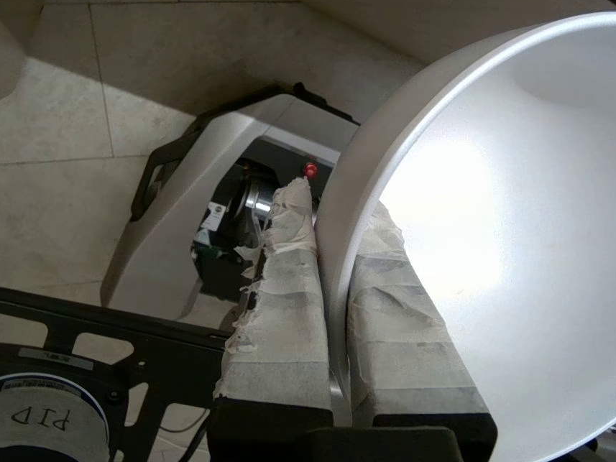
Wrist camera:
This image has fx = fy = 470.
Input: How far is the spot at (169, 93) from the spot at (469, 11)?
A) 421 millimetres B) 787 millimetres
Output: B
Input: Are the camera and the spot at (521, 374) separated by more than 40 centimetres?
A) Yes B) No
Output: B
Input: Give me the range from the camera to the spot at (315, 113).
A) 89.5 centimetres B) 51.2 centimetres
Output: A
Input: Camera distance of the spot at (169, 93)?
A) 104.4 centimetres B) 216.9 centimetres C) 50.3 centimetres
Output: A
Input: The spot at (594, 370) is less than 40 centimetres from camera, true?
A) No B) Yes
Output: B
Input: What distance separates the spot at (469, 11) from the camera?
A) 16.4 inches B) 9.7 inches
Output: A
